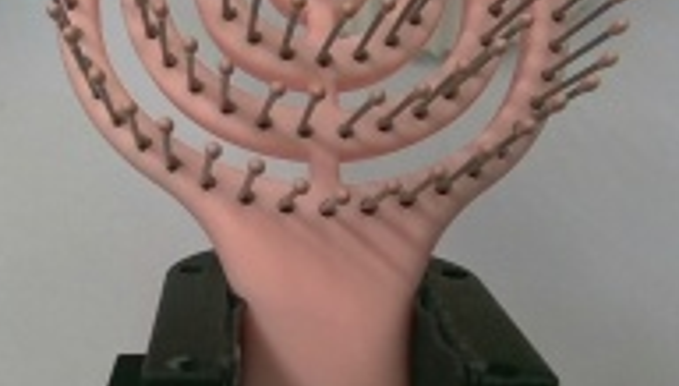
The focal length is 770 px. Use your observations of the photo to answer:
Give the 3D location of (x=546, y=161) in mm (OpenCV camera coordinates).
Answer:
(62, -9, 247)

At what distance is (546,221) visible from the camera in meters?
0.23

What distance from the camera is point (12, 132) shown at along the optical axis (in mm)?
259

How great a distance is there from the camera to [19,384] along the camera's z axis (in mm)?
199

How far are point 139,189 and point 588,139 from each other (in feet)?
0.46

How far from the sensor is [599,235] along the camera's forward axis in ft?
0.75

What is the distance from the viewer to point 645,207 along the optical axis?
0.24 m

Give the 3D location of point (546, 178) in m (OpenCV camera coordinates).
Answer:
(0.061, -0.004, 0.243)

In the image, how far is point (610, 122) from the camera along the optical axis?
0.26 meters

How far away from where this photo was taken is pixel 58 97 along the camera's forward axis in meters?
0.27

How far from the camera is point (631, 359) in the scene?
0.671ft

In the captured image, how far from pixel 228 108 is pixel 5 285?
0.17m

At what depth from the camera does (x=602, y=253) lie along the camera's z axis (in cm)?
22.6

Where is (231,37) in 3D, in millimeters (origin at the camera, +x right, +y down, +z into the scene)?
(-12, -16, 82)
